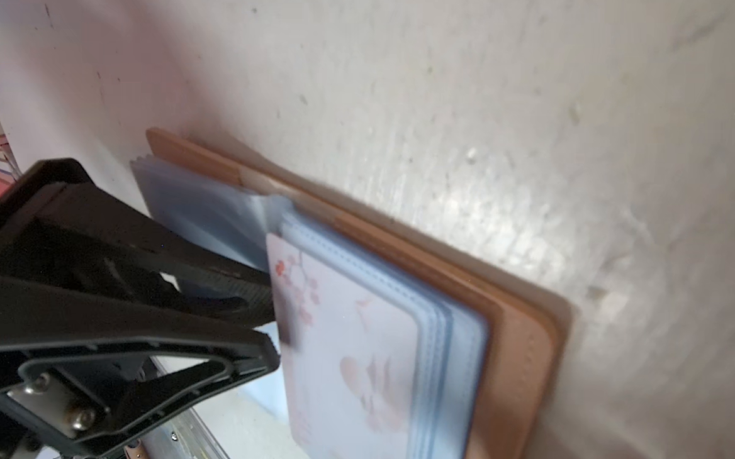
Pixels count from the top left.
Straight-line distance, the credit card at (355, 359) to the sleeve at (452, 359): 0.036 meters.
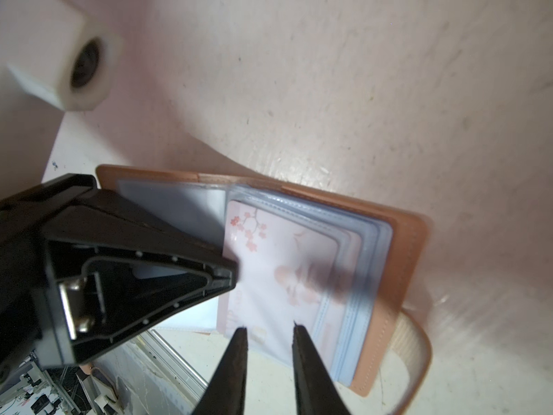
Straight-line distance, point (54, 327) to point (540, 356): 0.190 meters.
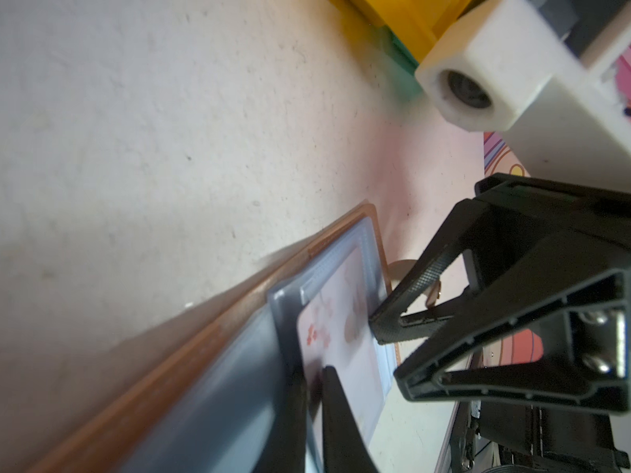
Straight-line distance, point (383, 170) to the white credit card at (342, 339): 0.092 meters.
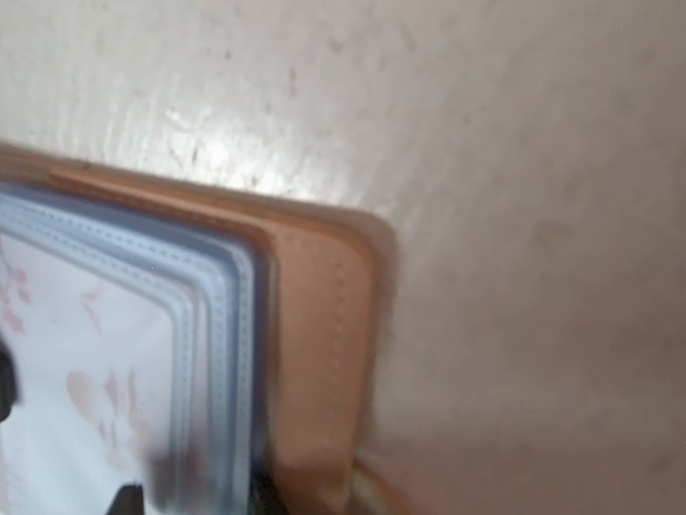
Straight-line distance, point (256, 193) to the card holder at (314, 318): 0.020 meters.
